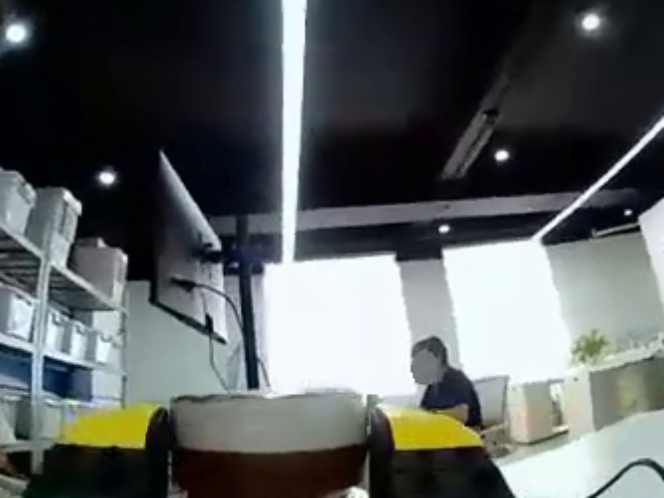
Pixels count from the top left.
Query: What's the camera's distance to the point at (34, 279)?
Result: The camera is separated from the point at (34, 279) by 212.3 centimetres.
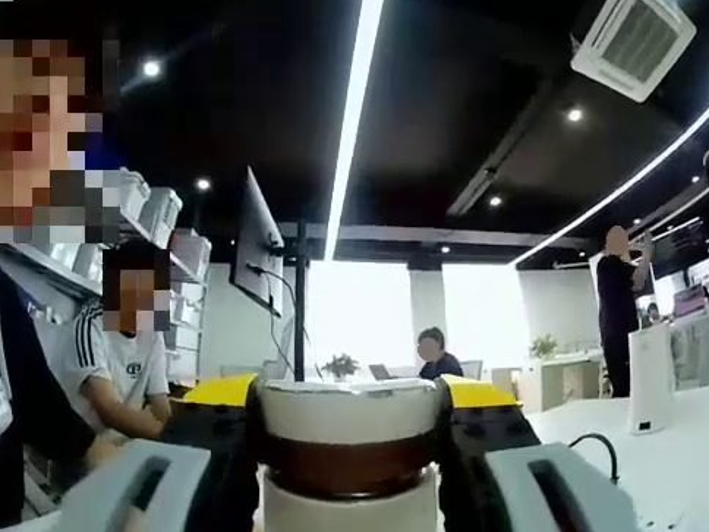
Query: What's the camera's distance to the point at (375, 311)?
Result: The camera is separated from the point at (375, 311) by 454.4 centimetres.
